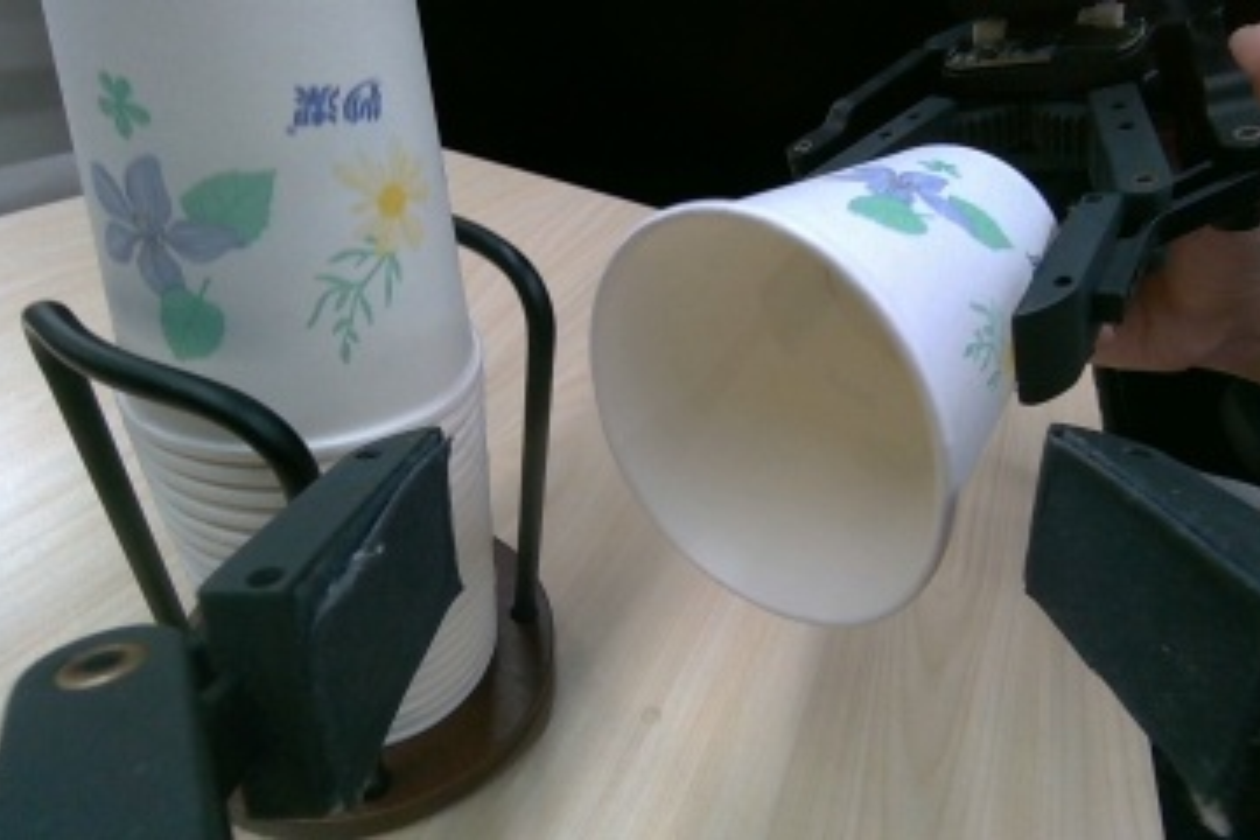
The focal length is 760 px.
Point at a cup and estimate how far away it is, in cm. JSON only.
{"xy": [820, 446], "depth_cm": 15.6}
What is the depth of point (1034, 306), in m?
0.132
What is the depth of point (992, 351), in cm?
12.1
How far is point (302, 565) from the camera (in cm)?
6.5
